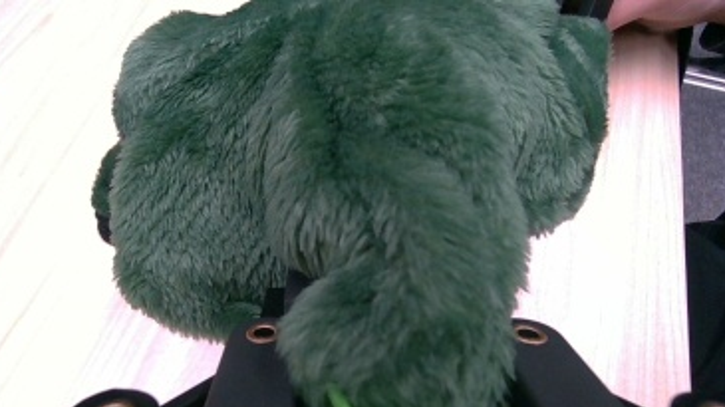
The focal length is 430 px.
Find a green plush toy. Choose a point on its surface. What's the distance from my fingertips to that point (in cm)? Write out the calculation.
Where the fingertips would meet: pixel (368, 267), depth ≈ 11.4 cm
Green plush toy: pixel (362, 135), depth ≈ 7.8 cm
Ahead = object depth − fingertip depth = 7.8 − 11.4 = -3.6 cm
Right of the fingertips ≈ -0.4 cm
Down from the fingertips ≈ -2.6 cm
Straight-line distance = √(ahead² + right² + down²) = √((-3.6)² + (-0.4)² + (-2.6)²) = 4.5 cm
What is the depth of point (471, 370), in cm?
6.5
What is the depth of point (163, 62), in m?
0.096
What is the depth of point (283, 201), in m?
0.082
